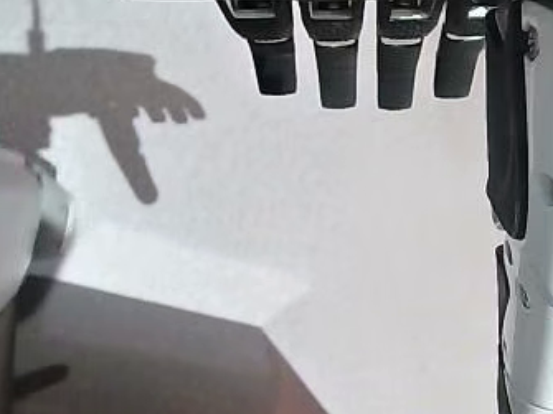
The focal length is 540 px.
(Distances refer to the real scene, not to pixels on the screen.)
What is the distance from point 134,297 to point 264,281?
15.5 cm

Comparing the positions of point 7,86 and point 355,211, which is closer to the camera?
point 7,86

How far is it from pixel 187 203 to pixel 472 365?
575 millimetres

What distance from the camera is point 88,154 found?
59.4 cm

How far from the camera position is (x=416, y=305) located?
838 millimetres

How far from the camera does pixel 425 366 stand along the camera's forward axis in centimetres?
85.5

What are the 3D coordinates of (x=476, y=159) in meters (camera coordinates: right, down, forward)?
(0.343, -0.080, 0.882)

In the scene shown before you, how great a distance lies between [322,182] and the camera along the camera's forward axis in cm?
73.5

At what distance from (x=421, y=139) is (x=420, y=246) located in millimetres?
170

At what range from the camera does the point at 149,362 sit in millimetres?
491

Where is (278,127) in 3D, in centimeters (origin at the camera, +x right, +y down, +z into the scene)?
(0.2, -10.2, 69.4)

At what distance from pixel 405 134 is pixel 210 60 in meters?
0.322

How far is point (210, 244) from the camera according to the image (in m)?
0.667

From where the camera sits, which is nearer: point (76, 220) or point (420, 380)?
point (76, 220)

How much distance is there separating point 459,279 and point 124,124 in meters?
0.580

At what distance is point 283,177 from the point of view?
705mm

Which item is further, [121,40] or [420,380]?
[420,380]

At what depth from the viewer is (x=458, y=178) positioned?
862mm

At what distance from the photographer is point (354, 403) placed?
79.4cm

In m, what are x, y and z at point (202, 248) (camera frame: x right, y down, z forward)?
(-0.083, 0.046, 0.662)

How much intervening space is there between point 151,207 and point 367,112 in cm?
32.5
